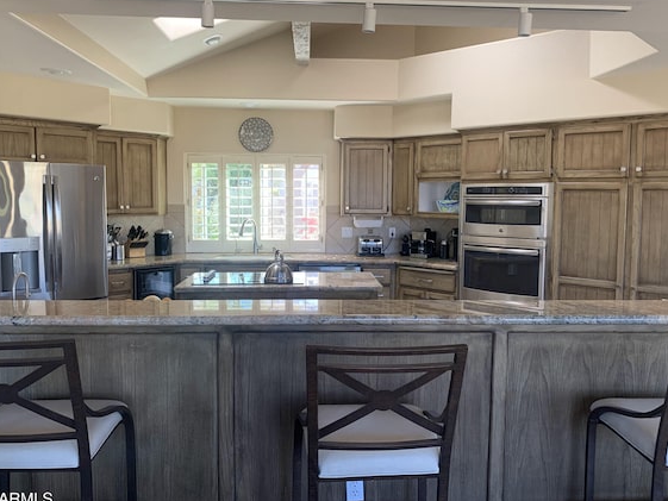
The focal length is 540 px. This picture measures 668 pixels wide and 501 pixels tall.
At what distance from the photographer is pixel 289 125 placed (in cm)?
608

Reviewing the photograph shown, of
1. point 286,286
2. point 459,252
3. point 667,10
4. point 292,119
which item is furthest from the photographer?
point 292,119

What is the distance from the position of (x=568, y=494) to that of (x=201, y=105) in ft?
16.6

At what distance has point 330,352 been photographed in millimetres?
1541

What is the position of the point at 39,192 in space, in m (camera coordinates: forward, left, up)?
(4.19, 2.28, 0.45)

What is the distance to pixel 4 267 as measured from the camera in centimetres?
403

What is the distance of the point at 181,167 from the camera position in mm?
6061

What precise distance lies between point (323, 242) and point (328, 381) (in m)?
4.20

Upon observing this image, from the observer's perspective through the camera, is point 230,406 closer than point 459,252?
Yes

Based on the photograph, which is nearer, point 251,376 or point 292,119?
point 251,376

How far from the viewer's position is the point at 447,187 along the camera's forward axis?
5723 mm

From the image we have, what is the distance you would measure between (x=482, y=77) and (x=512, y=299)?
1.96m

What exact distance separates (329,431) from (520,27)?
1.95 m

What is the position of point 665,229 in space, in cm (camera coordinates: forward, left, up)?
(374, -230, 15)

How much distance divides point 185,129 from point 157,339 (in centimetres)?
445

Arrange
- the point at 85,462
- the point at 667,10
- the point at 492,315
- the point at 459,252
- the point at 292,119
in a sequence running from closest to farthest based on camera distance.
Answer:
the point at 85,462, the point at 492,315, the point at 667,10, the point at 459,252, the point at 292,119

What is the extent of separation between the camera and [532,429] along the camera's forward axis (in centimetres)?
212

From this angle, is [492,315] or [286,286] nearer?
[492,315]

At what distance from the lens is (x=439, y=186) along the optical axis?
18.9 feet

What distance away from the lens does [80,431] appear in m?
1.65

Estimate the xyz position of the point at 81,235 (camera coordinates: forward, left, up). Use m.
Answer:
(4.50, 2.10, 0.13)

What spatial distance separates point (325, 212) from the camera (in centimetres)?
620

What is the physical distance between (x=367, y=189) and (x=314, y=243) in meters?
0.90
